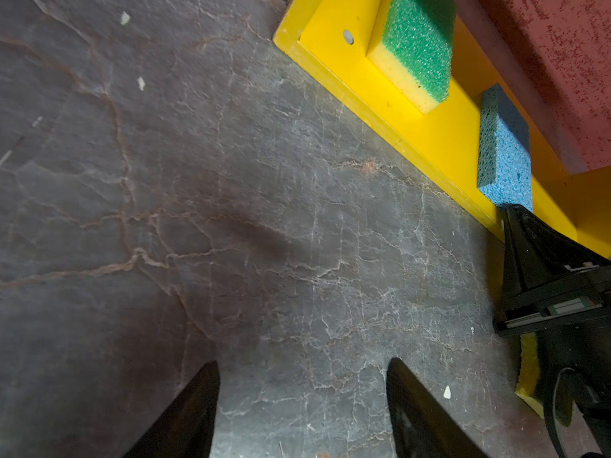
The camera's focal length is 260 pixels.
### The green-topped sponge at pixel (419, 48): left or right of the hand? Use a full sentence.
The lateral correction needed for the green-topped sponge at pixel (419, 48) is to the right.

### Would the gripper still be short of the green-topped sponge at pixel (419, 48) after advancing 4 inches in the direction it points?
yes

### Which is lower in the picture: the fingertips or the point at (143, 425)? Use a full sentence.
The point at (143, 425) is lower in the picture.

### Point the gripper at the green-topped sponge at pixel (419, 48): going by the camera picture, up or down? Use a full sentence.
Going by the hand-eye camera, the hand must shift toward the green-topped sponge at pixel (419, 48) up.

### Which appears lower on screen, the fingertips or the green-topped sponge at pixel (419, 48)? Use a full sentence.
The fingertips are lower in the photo.

